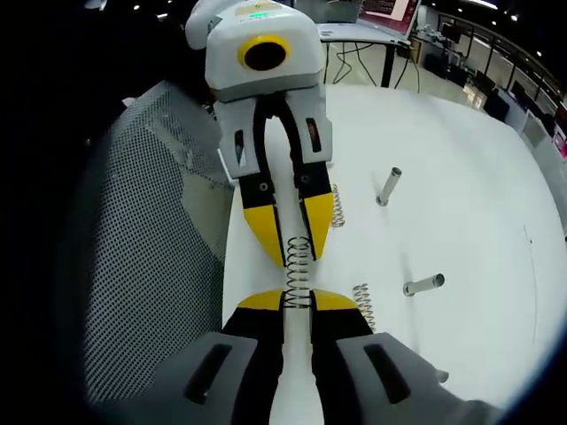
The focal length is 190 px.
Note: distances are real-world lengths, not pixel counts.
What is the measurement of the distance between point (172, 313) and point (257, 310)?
136mm

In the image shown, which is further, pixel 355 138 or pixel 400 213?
pixel 355 138

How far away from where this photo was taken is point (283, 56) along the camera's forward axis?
2.78 inches

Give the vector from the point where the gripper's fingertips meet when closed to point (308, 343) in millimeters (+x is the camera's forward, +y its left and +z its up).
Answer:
(22, -14, -68)

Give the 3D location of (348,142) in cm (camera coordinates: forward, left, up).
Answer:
(27.9, -9.5, 11.0)

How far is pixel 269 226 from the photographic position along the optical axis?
0.127 m

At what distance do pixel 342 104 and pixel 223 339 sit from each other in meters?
0.423

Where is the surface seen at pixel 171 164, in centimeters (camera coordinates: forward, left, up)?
(19.4, 14.6, 5.7)

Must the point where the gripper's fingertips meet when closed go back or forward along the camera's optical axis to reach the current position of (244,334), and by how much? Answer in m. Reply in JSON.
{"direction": "back", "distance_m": 0.065}

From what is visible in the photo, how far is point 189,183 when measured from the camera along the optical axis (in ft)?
0.729

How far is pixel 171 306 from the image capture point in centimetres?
14.8

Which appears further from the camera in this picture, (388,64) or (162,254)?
(388,64)

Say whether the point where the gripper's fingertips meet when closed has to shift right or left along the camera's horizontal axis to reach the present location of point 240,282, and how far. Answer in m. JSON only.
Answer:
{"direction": "left", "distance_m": 0.058}

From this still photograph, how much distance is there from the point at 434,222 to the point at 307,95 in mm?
215

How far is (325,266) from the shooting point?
0.612ft

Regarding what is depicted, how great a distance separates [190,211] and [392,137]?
0.338m

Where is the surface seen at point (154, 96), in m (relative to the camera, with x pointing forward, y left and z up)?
(0.153, 0.165, 0.139)

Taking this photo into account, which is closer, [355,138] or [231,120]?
[231,120]

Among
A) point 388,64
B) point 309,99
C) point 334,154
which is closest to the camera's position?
point 309,99

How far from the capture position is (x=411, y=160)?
0.248 meters

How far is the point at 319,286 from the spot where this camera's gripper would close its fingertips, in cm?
6.0

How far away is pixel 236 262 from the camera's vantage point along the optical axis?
0.202 m

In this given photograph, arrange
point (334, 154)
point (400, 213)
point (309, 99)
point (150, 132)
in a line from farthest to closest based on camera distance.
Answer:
1. point (334, 154)
2. point (400, 213)
3. point (150, 132)
4. point (309, 99)

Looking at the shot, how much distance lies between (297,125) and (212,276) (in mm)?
202

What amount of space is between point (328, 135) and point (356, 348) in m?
0.124

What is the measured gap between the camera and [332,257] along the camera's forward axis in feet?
0.627

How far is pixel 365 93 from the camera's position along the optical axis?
370 millimetres
